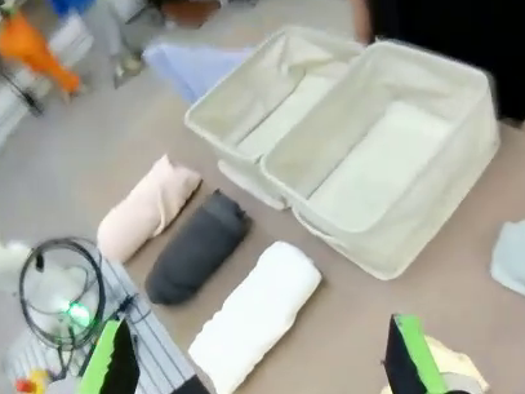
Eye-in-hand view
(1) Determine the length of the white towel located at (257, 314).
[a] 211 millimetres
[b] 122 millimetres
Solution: [a]
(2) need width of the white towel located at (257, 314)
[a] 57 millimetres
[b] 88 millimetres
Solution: [b]
